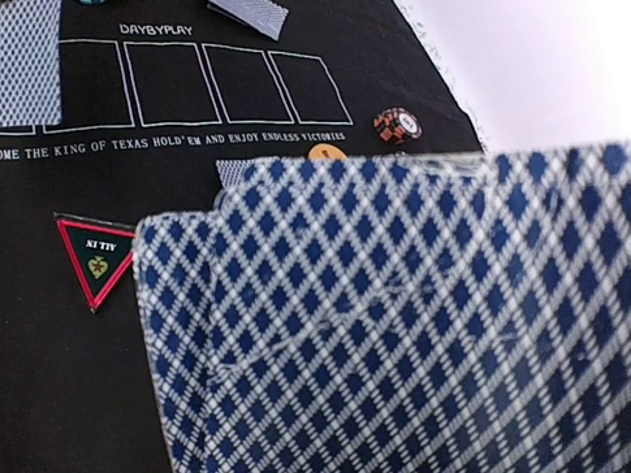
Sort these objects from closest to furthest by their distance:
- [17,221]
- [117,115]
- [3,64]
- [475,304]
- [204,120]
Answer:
1. [475,304]
2. [3,64]
3. [17,221]
4. [117,115]
5. [204,120]

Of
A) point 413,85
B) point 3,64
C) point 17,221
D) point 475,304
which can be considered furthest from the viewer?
point 413,85

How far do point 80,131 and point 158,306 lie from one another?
0.284 meters

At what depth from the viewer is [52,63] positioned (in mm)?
185

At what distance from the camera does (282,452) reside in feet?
0.179

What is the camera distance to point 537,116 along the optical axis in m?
0.566

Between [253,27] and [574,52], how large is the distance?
43.0 cm

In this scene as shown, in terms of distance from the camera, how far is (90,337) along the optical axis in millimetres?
234

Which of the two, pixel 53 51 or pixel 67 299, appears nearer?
pixel 53 51

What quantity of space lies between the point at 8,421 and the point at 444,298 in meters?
0.244

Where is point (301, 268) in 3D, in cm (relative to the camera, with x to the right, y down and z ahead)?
(-0.2, 0.4, 4.9)

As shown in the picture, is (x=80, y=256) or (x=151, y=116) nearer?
(x=80, y=256)

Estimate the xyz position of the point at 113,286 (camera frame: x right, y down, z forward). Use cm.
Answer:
(-12.5, 3.1, 25.4)

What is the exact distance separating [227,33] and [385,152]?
0.208 metres

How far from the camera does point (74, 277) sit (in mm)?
243

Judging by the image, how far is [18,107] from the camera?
0.188m

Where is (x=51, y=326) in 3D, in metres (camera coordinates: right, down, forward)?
(-0.153, 0.052, 0.223)

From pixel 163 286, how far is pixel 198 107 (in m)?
0.327

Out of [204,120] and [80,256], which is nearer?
[80,256]

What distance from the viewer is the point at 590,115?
0.503 metres

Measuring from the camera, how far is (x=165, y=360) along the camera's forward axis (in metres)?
0.056

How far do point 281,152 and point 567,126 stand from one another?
0.414 metres

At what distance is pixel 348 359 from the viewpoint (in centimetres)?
5.1
